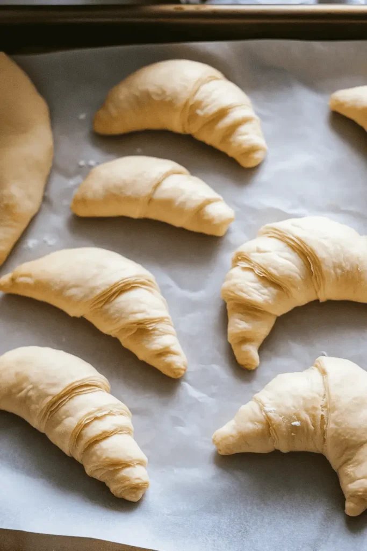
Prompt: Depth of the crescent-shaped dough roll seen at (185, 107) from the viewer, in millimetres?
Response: Depth: 568 millimetres.

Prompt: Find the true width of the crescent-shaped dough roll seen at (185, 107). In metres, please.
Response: 0.050 metres wide.

